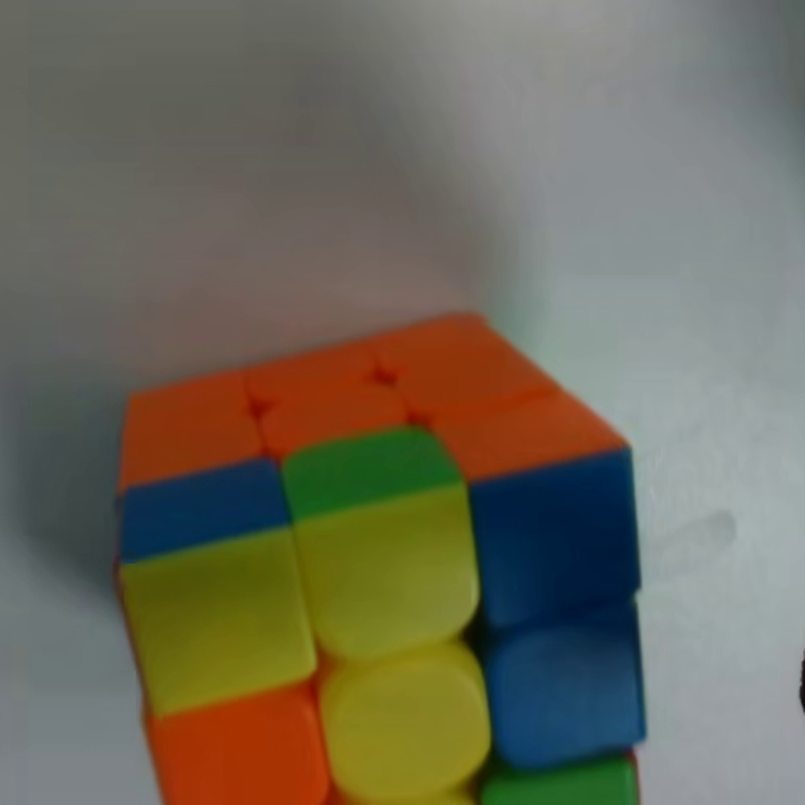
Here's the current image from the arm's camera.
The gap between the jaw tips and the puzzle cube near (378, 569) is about 1.6 cm.
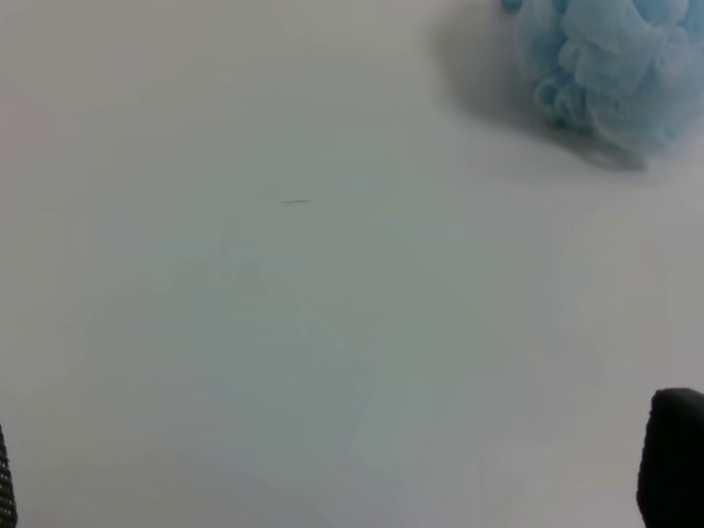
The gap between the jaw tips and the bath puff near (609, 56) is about 37.1 cm.
